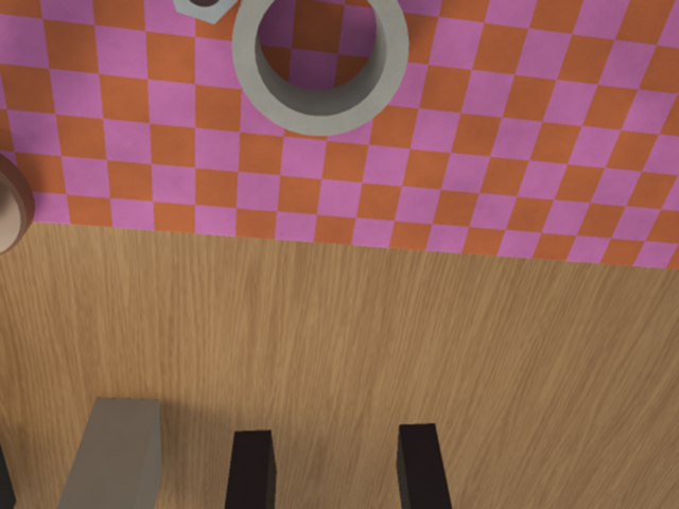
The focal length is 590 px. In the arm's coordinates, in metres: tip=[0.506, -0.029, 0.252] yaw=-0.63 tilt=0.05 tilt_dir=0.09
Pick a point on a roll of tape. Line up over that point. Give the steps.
Roll of tape: pixel (328, 103)
Where the gripper would land: (302, 37)
Error right in the picture ≈ 0.015 m
Error up in the picture ≈ -0.035 m
Picture right, in the arm's axes = (cos(yaw), sin(yaw)) = (cos(-0.63), sin(-0.63)) = (0.808, -0.589)
Picture up, in the arm's axes = (-sin(yaw), cos(yaw)) = (0.589, 0.808)
Move = error right · picture right + error up · picture up = 0.015 · (0.808, -0.589) + (-0.035) · (0.589, 0.808) = (-0.008, -0.037) m
Goal = tip + move = (0.506, -0.029) + (-0.008, -0.037) = (0.498, -0.066) m
Distance to move = √((-0.008)² + (-0.037)²) = 0.038 m
Already lined up (within 0.02 m)? 0.038 ≥ 0.02, so no
